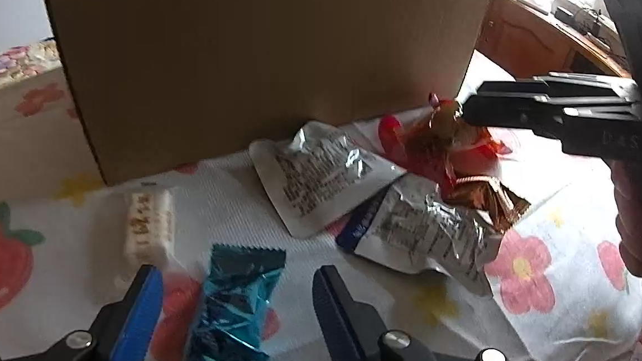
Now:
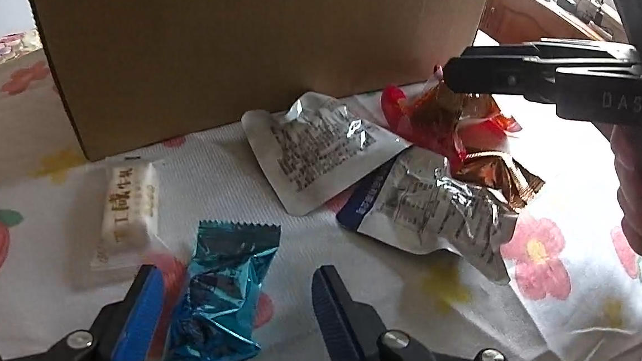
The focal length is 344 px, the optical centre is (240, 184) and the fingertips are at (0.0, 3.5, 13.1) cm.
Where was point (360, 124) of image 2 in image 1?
[358, 153]
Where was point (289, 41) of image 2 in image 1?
[293, 74]
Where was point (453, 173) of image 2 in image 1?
[443, 198]
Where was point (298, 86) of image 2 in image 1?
[301, 113]
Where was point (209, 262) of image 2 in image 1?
[222, 281]
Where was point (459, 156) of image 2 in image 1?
[450, 181]
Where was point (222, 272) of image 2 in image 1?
[234, 290]
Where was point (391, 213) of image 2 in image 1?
[385, 236]
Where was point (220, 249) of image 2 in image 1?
[232, 269]
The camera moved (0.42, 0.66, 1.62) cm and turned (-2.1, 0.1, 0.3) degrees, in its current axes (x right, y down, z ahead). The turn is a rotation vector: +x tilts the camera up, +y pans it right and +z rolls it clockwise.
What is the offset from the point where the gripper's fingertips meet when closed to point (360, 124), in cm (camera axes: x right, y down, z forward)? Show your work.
Same point in image 1: (358, 153)
Lens distortion: too large to triangulate
Depth by eye ≈ 16.6 cm
Right of the camera ≈ 6.1 cm
Down from the camera ≈ -3.1 cm
From the fingertips = (right, down, depth) − fingertips = (6.1, -3.1, 16.6) − (0.0, 3.5, 13.1) = (6.1, -6.6, 3.5) cm
If I closed now, would that point be between the fingertips? no
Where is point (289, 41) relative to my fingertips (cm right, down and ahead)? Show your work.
Same point in image 1: (293, 74)
Lens distortion: too large to triangulate
Depth by eye ≈ 16.6 cm
Right of the camera ≈ 2.5 cm
Down from the camera ≈ -7.4 cm
From the fingertips = (right, down, depth) − fingertips = (2.5, -7.4, 16.6) − (0.0, 3.5, 13.1) = (2.5, -10.9, 3.5) cm
If I closed now, would that point be between the fingertips? no
